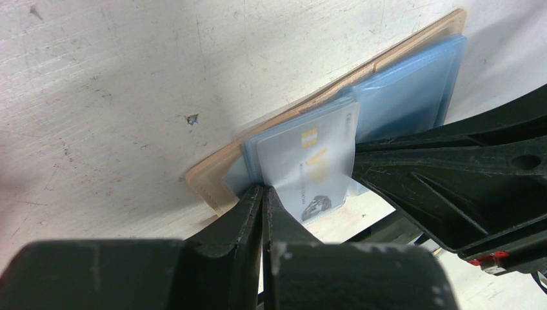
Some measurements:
Distance of the spot at (542, 117) from the lens? Use a full sentence.

The z-distance from the camera to the spot at (542, 117) is 12.9 centimetres.

Camera-to-spot at (219, 41) range? Use a full sentence.

The estimated depth of the spot at (219, 41) from the camera is 9.1 centimetres.

What depth would a depth sensor at the camera report for the spot at (119, 175)? Use a full sentence.

The distance between the camera and the spot at (119, 175) comes out to 10.6 centimetres.

